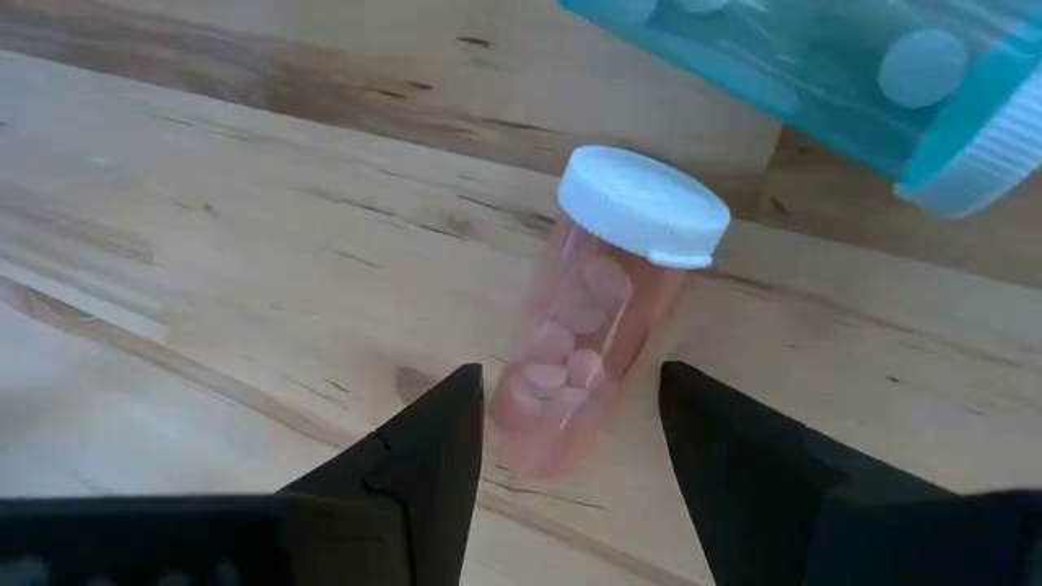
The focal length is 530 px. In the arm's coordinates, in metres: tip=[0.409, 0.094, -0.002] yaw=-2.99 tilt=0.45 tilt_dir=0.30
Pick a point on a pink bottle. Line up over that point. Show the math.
Pink bottle: pixel (639, 233)
Spot straight below the gripper: (589, 371)
Offset right in the picture ~ 0.013 m
Offset up in the picture ~ 0.038 m
Picture right, in the arm's axes = (cos(yaw), sin(yaw)) = (cos(-2.99), sin(-2.99)) = (-0.989, -0.151)
Picture up, in the arm's axes = (-sin(yaw), cos(yaw)) = (0.151, -0.989)
Move = offset right * picture right + offset up * picture up = 0.013 * (-0.989, -0.151) + 0.038 * (0.151, -0.989) = (-0.007, -0.040) m
Target = tip + move = (0.409, 0.094) + (-0.007, -0.040) = (0.402, 0.054) m
Length of the move = sqrt((-0.007)**2 + (-0.040)**2) = 0.041 m
Lined up already (within 0.02 m)? 0.041 >= 0.02, so no
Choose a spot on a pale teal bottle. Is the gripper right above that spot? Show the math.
Pale teal bottle: pixel (902, 78)
Spot straight below the gripper: (589, 371)
Offset right in the picture ~ 0.041 m
Offset up in the picture ~ 0.059 m
Picture right, in the arm's axes = (cos(yaw), sin(yaw)) = (cos(-2.99), sin(-2.99)) = (-0.989, -0.151)
Picture up, in the arm's axes = (-sin(yaw), cos(yaw)) = (0.151, -0.989)
Move = offset right * picture right + offset up * picture up = 0.041 * (-0.989, -0.151) + 0.059 * (0.151, -0.989) = (-0.032, -0.065) m
Target = tip + move = (0.409, 0.094) + (-0.032, -0.065) = (0.377, 0.029) m
Length of the move = sqrt((-0.032)**2 + (-0.065)**2) = 0.072 m
Lined up (within 0.02 m)? 0.072 >= 0.02, so no
